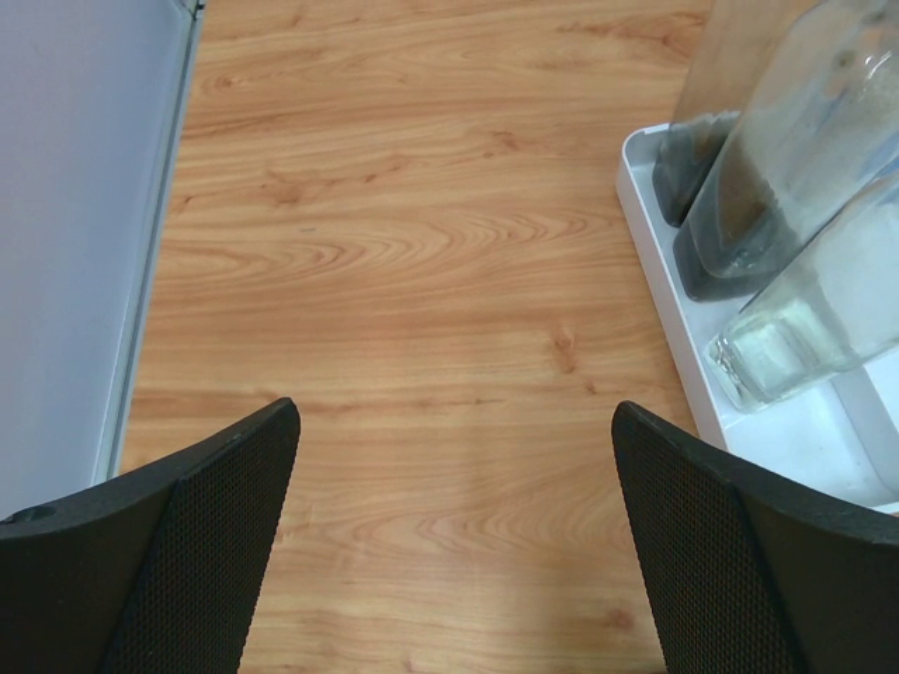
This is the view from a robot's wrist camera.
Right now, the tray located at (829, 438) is 301 mm from the gripper tips.
